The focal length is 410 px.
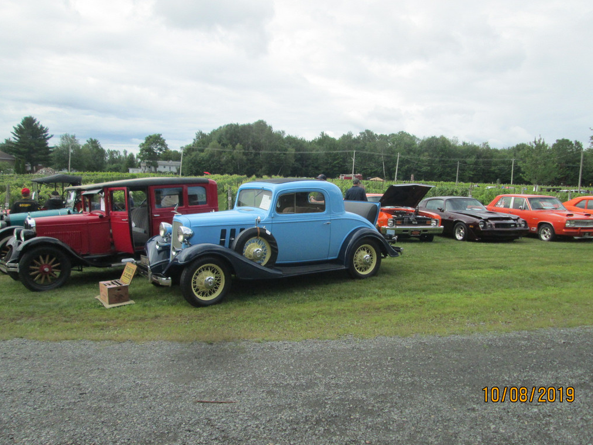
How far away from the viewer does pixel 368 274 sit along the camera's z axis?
312 inches

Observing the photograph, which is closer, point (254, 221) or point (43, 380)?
point (43, 380)

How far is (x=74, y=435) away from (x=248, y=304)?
11.3 ft

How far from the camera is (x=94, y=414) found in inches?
126

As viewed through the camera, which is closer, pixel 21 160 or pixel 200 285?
pixel 200 285

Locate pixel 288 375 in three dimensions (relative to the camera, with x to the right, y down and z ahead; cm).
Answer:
(-7, 143, 385)

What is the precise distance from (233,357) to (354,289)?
10.7 feet

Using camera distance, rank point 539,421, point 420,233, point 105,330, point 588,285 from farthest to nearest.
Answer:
point 420,233 > point 588,285 > point 105,330 > point 539,421

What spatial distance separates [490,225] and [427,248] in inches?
108

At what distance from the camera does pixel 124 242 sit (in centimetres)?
805

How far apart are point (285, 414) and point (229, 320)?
8.04ft

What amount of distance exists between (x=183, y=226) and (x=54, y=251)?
8.66ft

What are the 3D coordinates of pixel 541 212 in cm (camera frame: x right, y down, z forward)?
(855, -35, 1425)

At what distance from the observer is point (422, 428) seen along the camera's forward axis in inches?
117

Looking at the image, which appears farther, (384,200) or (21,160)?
(21,160)

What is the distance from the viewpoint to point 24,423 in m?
3.08

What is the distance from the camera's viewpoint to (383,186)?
34.5 metres

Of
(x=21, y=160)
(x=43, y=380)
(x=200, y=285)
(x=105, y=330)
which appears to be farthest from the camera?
(x=21, y=160)

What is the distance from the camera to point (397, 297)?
257 inches

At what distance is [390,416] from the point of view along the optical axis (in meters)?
3.13

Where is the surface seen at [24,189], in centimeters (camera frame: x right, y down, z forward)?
(-819, -98, 1254)

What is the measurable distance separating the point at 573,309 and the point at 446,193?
27420 millimetres

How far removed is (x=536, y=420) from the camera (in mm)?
3092
